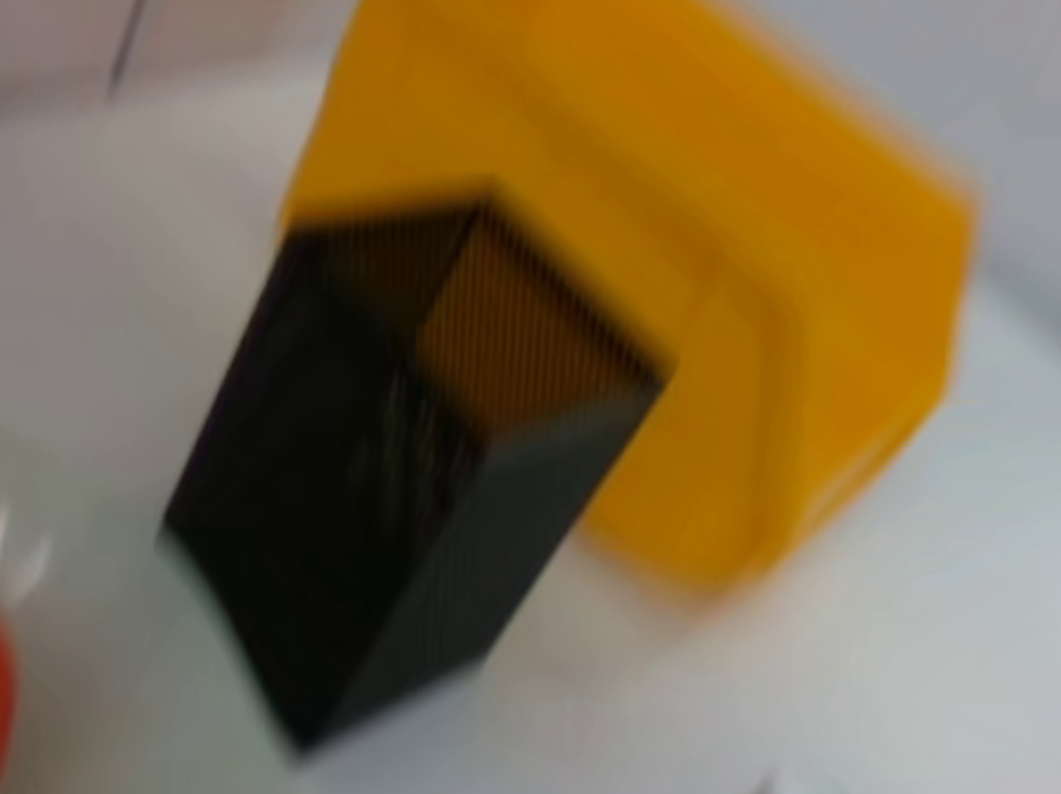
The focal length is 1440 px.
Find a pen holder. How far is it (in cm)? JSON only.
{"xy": [421, 457], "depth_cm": 30.5}
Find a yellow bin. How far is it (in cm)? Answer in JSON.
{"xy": [728, 268], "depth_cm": 39.4}
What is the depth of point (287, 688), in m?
0.353
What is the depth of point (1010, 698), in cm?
50.3
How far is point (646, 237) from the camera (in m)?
0.410
